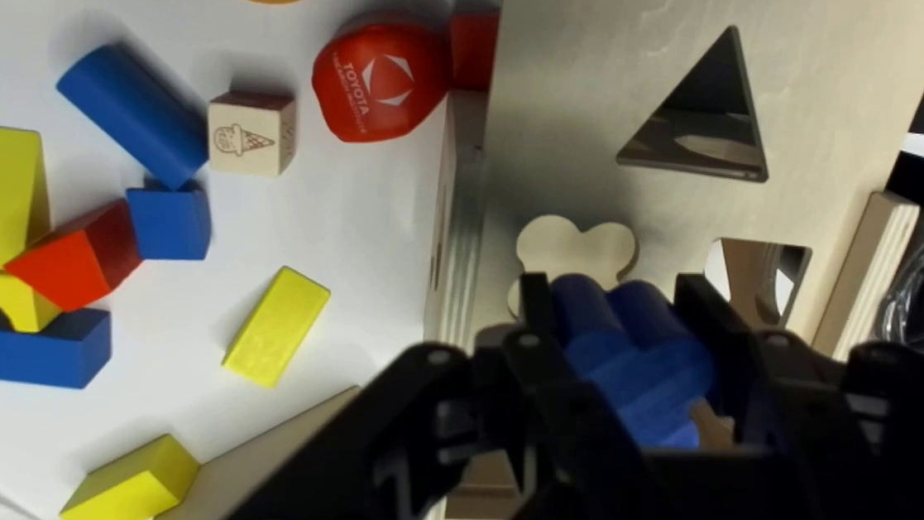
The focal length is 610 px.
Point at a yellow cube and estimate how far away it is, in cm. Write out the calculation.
Position in the image: (9, 215)
Endpoints: (8, 129), (8, 260)
Apparent size = 260 - 129 = 131 px
Actual size ≈ 5.9 cm
Distance = focal length × actual size / apparent size = 610 × 5.9 / 131 = 27.5 cm
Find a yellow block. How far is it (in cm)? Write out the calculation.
Position in the image: (270, 337)
Endpoints: (245, 377), (306, 278)
Apparent size = √((306 - 245)² + (377 - 278)²) = 116 px
Actual size ≈ 5.9 cm
Distance = focal length × actual size / apparent size = 610 × 5.9 / 116 = 31.0 cm
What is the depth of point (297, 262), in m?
0.314
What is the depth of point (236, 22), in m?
0.267
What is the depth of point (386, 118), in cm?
24.5
